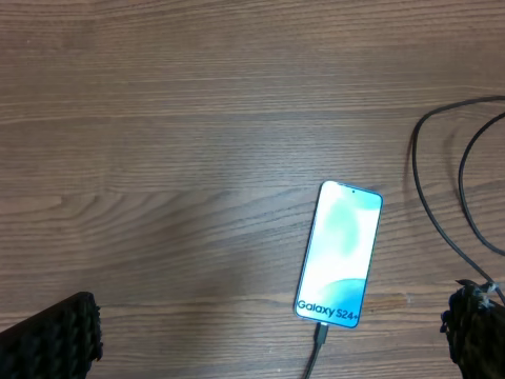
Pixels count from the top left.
Q: Distance the end effector must still advance to draw level with the phone?
a) 8.2 centimeters
b) 24.2 centimeters
c) 14.1 centimeters
A: b)
Q: How far must I translate sideways so my jaws align with the phone?
a) left by 8.4 centimeters
b) right by 8.4 centimeters
A: b)
